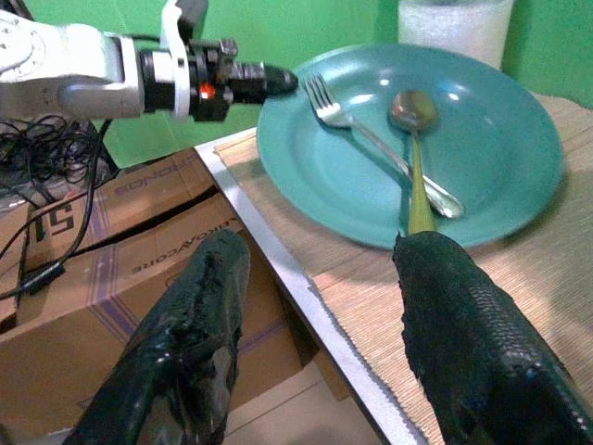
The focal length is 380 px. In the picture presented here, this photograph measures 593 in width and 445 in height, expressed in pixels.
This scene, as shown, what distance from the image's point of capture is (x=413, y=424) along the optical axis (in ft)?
0.630

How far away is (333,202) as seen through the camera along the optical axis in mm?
292

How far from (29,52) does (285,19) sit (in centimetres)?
26.1

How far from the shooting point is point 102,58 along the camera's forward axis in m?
0.254

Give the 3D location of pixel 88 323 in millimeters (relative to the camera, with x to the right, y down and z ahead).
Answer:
(-316, 159, 575)

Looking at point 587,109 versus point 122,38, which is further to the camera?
point 587,109

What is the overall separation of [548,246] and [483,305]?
0.227 metres

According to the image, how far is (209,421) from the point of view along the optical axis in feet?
0.221

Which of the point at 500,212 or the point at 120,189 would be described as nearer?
the point at 500,212

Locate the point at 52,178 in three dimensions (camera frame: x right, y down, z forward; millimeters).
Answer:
(-619, -105, 958)

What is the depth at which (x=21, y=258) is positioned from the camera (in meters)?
0.637

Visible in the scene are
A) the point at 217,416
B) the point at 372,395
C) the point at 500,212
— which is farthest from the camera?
the point at 500,212

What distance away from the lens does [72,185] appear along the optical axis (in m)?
0.928

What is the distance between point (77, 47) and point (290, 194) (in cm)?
17.3

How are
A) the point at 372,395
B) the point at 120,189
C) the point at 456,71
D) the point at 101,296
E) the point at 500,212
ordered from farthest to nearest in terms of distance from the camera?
the point at 120,189 → the point at 101,296 → the point at 456,71 → the point at 500,212 → the point at 372,395

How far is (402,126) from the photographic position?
1.100 ft

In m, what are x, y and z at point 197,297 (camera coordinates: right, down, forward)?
(-0.018, 0.014, 0.069)

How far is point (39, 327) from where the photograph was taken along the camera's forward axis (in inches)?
21.84

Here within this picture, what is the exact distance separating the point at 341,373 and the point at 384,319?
42 mm

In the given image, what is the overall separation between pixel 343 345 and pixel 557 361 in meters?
0.183

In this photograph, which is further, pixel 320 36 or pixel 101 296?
pixel 101 296

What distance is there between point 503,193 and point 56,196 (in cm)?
97.0

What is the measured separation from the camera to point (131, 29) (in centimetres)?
37.7
